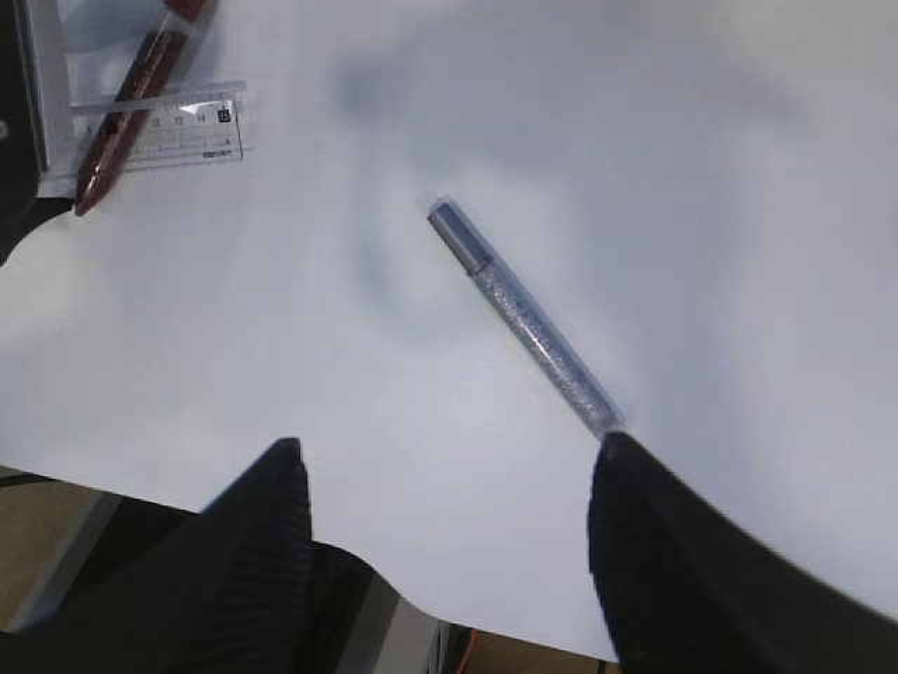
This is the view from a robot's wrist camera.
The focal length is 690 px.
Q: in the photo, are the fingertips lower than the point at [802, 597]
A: no
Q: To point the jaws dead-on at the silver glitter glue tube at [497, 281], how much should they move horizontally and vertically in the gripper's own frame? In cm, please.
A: right 2.6 cm, then down 3.9 cm
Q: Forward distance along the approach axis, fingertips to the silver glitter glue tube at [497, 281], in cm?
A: 17.8 cm
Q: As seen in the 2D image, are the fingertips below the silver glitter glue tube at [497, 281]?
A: yes
